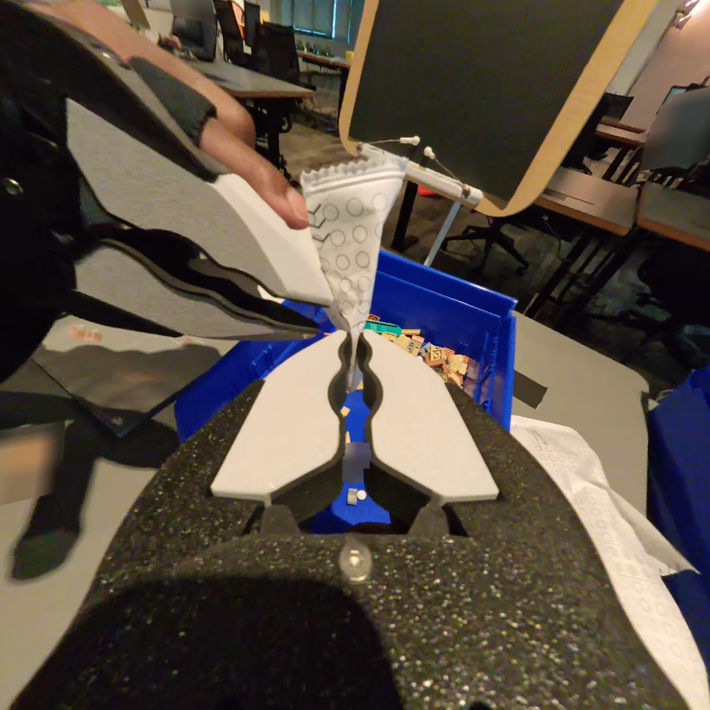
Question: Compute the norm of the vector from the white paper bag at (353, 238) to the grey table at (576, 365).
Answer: Close to 18.3 inches.

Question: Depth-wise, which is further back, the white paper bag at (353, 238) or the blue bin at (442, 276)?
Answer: The blue bin is further.

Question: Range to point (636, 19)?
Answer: The camera is 10.7 inches from point (636, 19).

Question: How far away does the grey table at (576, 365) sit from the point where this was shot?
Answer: Maybe 17.1 inches.

